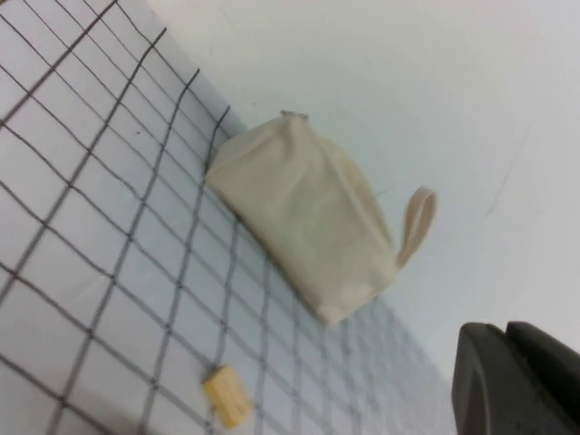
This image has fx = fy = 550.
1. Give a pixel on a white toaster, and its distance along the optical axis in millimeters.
white toaster not found
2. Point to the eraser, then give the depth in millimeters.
(x=227, y=396), 349 millimetres
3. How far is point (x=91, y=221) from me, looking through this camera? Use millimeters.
330 millimetres
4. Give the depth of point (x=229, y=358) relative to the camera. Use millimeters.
389 millimetres
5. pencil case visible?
yes
